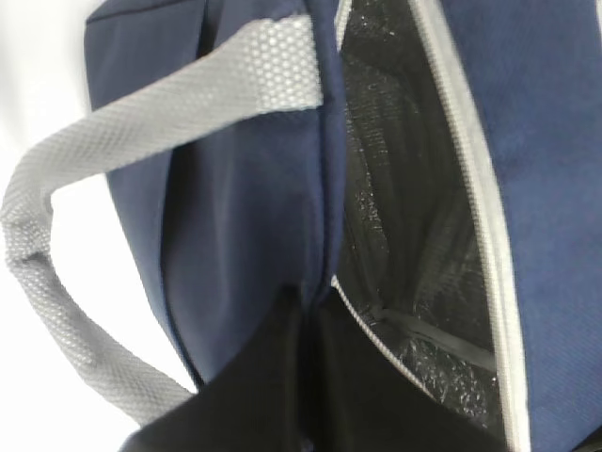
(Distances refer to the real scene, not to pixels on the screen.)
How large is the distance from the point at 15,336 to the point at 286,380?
24.9 cm

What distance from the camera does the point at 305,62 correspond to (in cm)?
9.9

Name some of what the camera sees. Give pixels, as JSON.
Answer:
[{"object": "grey handle", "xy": [142, 104]}]

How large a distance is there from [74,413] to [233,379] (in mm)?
256

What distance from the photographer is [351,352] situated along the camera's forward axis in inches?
3.38

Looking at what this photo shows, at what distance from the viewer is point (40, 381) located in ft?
0.886

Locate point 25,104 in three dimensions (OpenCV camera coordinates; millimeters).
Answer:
(-150, -58, 255)

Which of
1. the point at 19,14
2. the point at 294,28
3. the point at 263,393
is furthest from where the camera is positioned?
the point at 19,14

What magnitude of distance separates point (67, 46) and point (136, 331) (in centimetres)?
17.0

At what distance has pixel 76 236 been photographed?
0.885 ft

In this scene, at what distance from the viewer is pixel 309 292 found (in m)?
0.112

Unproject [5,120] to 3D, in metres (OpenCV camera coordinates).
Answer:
(-0.160, -0.049, 0.252)

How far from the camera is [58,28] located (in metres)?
0.257

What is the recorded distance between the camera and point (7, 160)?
0.835 ft

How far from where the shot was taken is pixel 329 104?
0.102 metres

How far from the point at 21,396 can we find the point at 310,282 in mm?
242

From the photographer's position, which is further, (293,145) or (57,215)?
(57,215)

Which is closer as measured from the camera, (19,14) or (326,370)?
(326,370)
